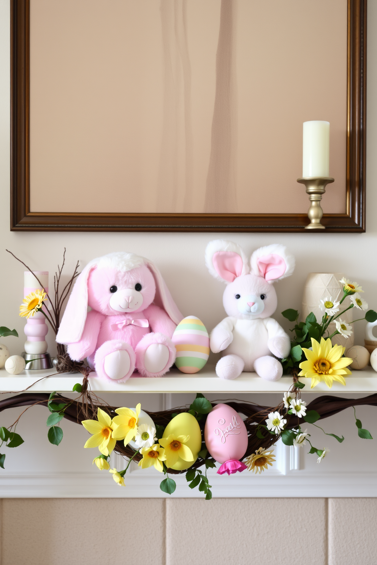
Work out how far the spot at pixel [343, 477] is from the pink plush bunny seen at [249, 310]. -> 483 mm
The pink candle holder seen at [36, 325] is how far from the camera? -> 1197 mm
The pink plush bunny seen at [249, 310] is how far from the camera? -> 1154 mm
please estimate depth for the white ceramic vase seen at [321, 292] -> 1198 mm
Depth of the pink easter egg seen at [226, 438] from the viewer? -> 1083 mm
